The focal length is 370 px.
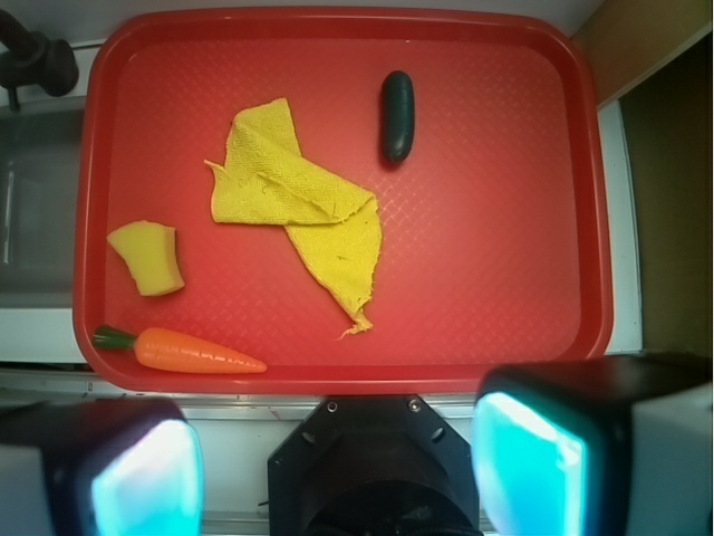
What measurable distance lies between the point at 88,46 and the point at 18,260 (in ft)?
0.698

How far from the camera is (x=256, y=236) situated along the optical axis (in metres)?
0.309

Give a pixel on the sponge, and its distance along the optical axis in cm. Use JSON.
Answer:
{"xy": [146, 257], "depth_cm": 28.7}

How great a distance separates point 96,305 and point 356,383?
0.220m

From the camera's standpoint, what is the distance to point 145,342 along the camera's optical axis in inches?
10.84

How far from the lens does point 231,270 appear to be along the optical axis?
1.005 feet

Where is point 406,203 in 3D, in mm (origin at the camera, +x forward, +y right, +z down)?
(315, 58, -60)

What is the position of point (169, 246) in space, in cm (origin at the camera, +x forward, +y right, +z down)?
(29.2, -13.6, -2.2)

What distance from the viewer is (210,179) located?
31.3 centimetres

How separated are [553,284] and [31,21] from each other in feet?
1.753

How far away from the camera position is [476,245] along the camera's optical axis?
31.2 cm

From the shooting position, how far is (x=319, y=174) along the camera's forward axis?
1.008 feet

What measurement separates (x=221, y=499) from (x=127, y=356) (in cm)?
13.9

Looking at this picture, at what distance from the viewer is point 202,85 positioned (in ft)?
1.047

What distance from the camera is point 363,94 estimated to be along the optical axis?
0.320m
